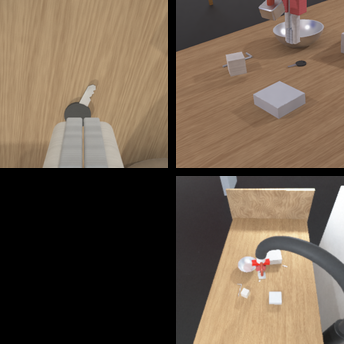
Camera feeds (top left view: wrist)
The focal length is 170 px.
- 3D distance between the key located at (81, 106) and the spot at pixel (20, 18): 3 in
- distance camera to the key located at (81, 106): 6 in
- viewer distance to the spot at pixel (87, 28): 5 in
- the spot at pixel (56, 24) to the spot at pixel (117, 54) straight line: 2 in
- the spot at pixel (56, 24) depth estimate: 5 in
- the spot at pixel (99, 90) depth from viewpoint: 6 in
